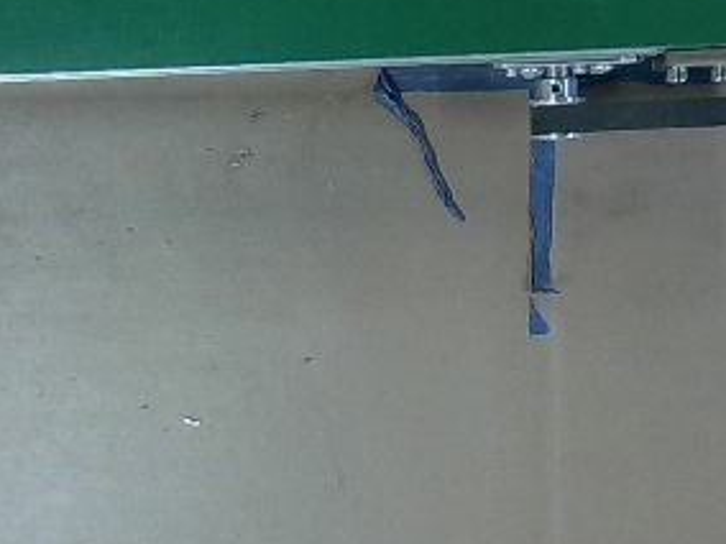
distance from camera to the spot at pixel (154, 238) (meters)	0.474
range to the spot at pixel (126, 100) (meters)	0.469
the spot at pixel (126, 100) to the spot at pixel (691, 215) dist (meters)	0.224
